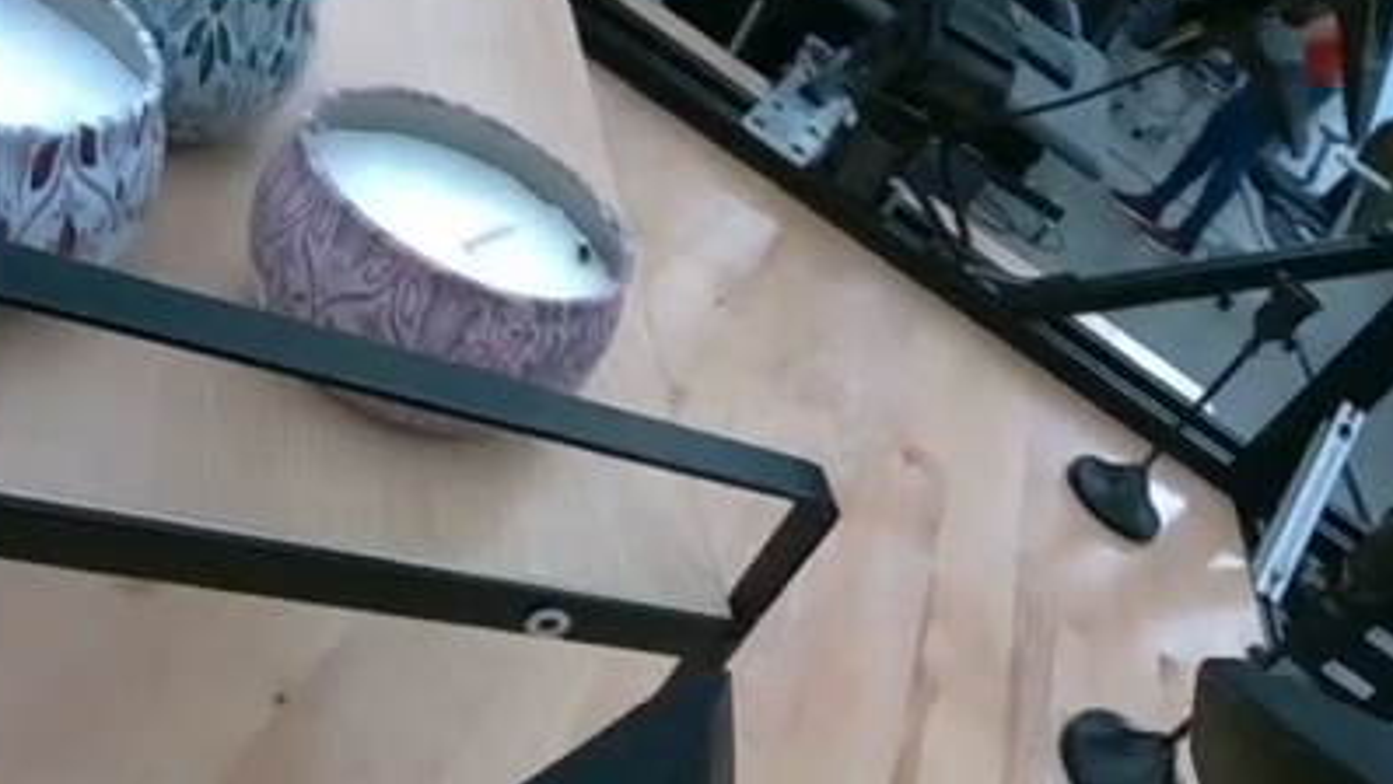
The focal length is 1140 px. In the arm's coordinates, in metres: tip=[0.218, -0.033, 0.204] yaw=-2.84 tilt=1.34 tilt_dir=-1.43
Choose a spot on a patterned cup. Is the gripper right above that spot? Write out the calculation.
Patterned cup: pixel (40, 180)
Spot straight below the gripper: below the image
Gap right in the image ≈ -0.112 m
Gap up in the image ≈ 0.066 m
Image right, in the arm's axes = (cos(yaw), sin(yaw)) = (cos(-2.84), sin(-2.84)) = (-0.955, -0.297)
Image up, in the arm's axes = (-sin(yaw), cos(yaw)) = (0.297, -0.955)
Move = gap right × image right + gap up × image up = -0.112 × (-0.955, -0.297) + 0.066 × (0.297, -0.955) = (0.127, -0.030) m
Target = tip + move = (0.218, -0.033) + (0.127, -0.030) = (0.345, -0.063) m
Distance to move = √(0.127² + (-0.030)²) = 0.130 m
Lined up (within 0.02 m)? 0.130 ≥ 0.02, so no
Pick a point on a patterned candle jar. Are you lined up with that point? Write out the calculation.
Patterned candle jar: pixel (435, 243)
Spot straight below the gripper: below the image
Gap right in the image ≈ -0.068 m
Gap up in the image ≈ 0.098 m
Image right, in the arm's axes = (cos(yaw), sin(yaw)) = (cos(-2.84), sin(-2.84)) = (-0.955, -0.297)
Image up, in the arm's axes = (-sin(yaw), cos(yaw)) = (0.297, -0.955)
Move = gap right × image right + gap up × image up = -0.068 × (-0.955, -0.297) + 0.098 × (0.297, -0.955) = (0.094, -0.073) m
Target = tip + move = (0.218, -0.033) + (0.094, -0.073) = (0.312, -0.106) m
Distance to move = √(0.094² + (-0.073)²) = 0.119 m
Lined up (within 0.02 m)? 0.119 ≥ 0.02, so no
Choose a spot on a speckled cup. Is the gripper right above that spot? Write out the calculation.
Speckled cup: pixel (348, 281)
Spot straight below the gripper: below the image
Gap right in the image ≈ -0.075 m
Gap up in the image ≈ 0.081 m
Image right, in the arm's axes = (cos(yaw), sin(yaw)) = (cos(-2.84), sin(-2.84)) = (-0.955, -0.297)
Image up, in the arm's axes = (-sin(yaw), cos(yaw)) = (0.297, -0.955)
Move = gap right × image right + gap up × image up = -0.075 × (-0.955, -0.297) + 0.081 × (0.297, -0.955) = (0.096, -0.055) m
Target = tip + move = (0.218, -0.033) + (0.096, -0.055) = (0.314, -0.088) m
Distance to move = √(0.096² + (-0.055)²) = 0.111 m
Lined up (within 0.02 m)? 0.111 ≥ 0.02, so no
